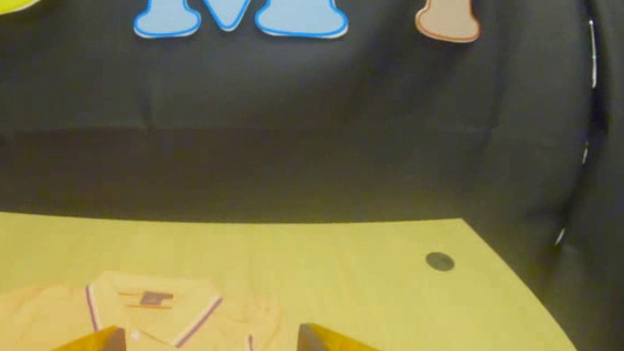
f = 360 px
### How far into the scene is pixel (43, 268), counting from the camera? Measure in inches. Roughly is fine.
15 inches.

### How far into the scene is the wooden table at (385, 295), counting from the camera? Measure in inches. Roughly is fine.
19 inches.

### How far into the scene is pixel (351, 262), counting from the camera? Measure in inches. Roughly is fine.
22 inches.

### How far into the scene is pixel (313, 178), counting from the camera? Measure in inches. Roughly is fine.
25 inches.

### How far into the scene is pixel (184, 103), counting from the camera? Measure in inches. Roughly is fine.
21 inches.

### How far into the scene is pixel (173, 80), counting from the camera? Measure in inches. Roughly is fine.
21 inches.

